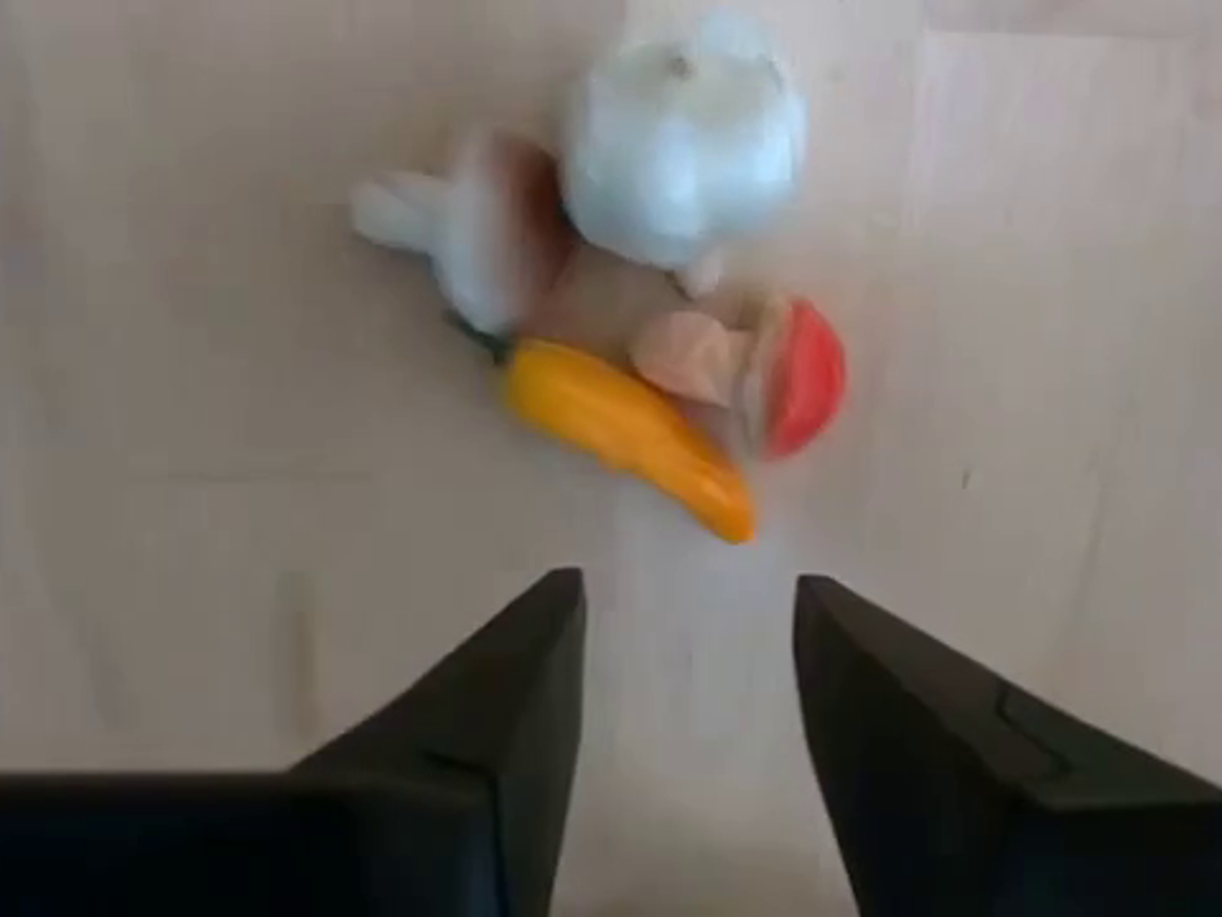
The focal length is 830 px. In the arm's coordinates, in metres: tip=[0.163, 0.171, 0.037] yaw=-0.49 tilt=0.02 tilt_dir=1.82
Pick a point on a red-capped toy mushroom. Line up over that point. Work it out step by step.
Red-capped toy mushroom: at (765, 370)
Going straight down, the gripper lands at: (686, 512)
Offset right in the image ≈ 0.010 m
Offset up in the image ≈ 0.027 m
Image right, in the arm's axes = (cos(yaw), sin(yaw)) = (cos(-0.49), sin(-0.49)) = (0.882, -0.471)
Image up, in the arm's axes = (-sin(yaw), cos(yaw)) = (0.471, 0.882)
Move = offset right · image right + offset up · image up = 0.010 · (0.882, -0.471) + 0.027 · (0.471, 0.882) = (0.022, 0.019) m
Target = tip + move = (0.163, 0.171) + (0.022, 0.019) = (0.185, 0.190) m
Distance to move = √(0.022² + 0.019²) = 0.029 m
Lined up already (within 0.02 m)? 0.029 ≥ 0.02, so no
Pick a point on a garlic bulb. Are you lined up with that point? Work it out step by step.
Garlic bulb: at (686, 123)
Going straight down, the gripper lands at: (686, 512)
Offset right in the image ≈ -0.003 m
Offset up in the image ≈ 0.059 m
Image right, in the arm's axes = (cos(yaw), sin(yaw)) = (cos(-0.49), sin(-0.49)) = (0.882, -0.471)
Image up, in the arm's axes = (-sin(yaw), cos(yaw)) = (0.471, 0.882)
Move = offset right · image right + offset up · image up = -0.003 · (0.882, -0.471) + 0.059 · (0.471, 0.882) = (0.025, 0.053) m
Target = tip + move = (0.163, 0.171) + (0.025, 0.053) = (0.188, 0.224) m
Distance to move = √(0.025² + 0.053²) = 0.059 m
Lined up (within 0.02 m)? 0.059 ≥ 0.02, so no
